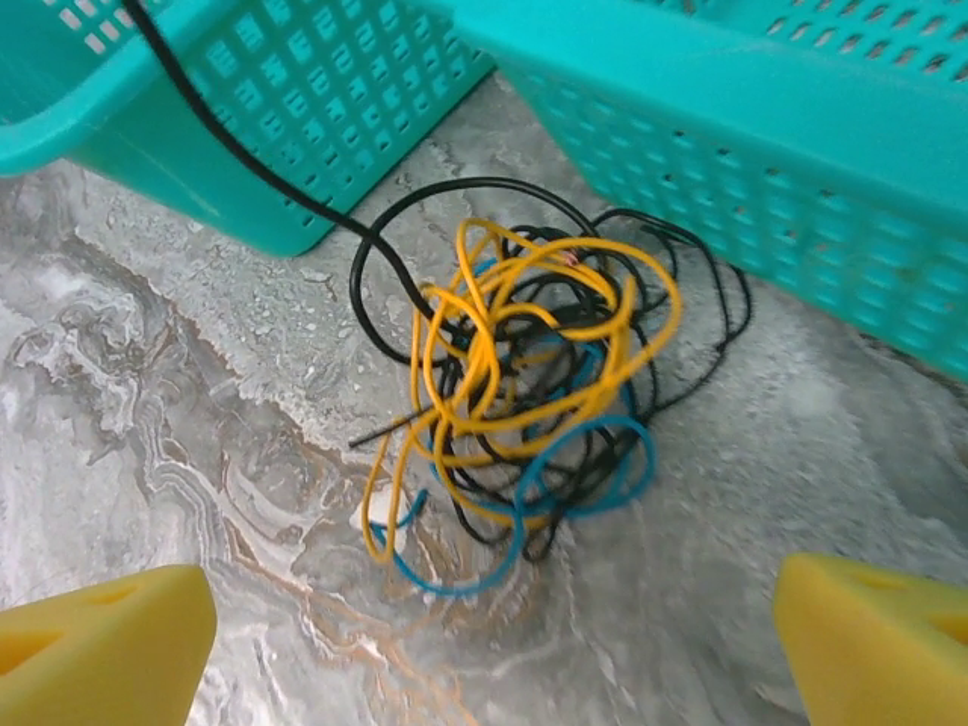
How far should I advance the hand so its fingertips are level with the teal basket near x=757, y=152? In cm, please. 1.2 centimeters
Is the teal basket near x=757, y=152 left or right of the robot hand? Right
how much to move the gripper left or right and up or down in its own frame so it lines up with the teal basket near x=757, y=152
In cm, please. Right 3.4 centimeters and up 6.4 centimeters
